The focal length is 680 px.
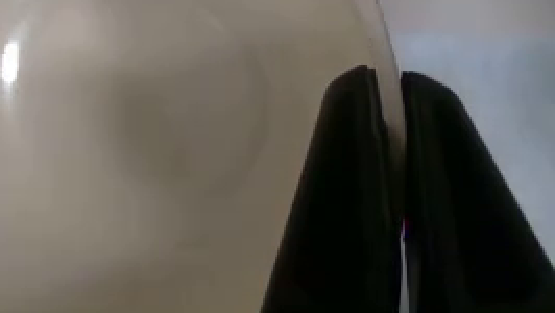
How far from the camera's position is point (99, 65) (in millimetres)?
188

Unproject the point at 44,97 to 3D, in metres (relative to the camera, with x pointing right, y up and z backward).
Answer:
(-0.062, 0.016, -0.189)

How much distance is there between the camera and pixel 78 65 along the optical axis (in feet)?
0.617

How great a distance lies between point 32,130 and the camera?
0.620ft

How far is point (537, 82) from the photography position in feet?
1.911

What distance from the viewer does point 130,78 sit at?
0.618 ft

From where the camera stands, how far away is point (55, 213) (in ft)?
0.614

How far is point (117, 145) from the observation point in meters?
0.192

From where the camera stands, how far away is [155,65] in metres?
0.186

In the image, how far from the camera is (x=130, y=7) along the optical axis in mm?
183
